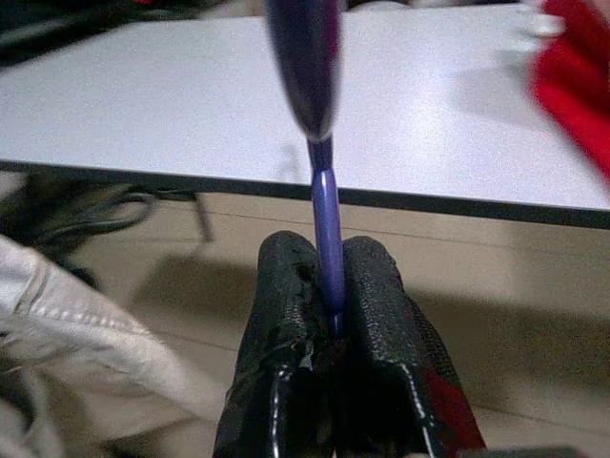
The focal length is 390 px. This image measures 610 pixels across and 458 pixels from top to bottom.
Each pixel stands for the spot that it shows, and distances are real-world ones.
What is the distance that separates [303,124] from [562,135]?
0.334m

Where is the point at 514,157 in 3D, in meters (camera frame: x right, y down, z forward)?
(0.166, -0.053, 0.304)

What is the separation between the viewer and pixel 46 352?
350 millimetres

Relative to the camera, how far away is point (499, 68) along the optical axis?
1.484 ft

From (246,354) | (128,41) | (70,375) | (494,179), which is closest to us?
(246,354)

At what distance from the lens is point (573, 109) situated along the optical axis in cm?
33.9

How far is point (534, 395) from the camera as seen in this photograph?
2.668 ft

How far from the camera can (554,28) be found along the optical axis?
38.0cm

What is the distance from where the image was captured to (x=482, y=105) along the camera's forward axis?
1.250 ft

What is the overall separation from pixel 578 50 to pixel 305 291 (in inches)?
16.61

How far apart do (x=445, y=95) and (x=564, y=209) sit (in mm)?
200

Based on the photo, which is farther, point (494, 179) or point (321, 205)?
point (494, 179)

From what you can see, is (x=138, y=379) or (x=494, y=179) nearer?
(x=494, y=179)

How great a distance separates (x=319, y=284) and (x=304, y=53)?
0.136 ft

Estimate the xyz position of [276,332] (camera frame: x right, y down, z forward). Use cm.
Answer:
(-0.4, 1.7, 6.1)

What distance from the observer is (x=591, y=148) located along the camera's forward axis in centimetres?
29.6

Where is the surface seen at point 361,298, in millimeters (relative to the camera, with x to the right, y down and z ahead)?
(10, 13, 69)

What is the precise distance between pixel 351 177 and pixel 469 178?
8.8 cm

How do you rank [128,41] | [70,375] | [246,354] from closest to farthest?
1. [246,354]
2. [70,375]
3. [128,41]

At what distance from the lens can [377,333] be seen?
61 millimetres

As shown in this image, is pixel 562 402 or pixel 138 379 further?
pixel 562 402

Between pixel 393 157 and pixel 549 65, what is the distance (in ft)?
0.668

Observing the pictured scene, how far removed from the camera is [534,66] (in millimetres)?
392
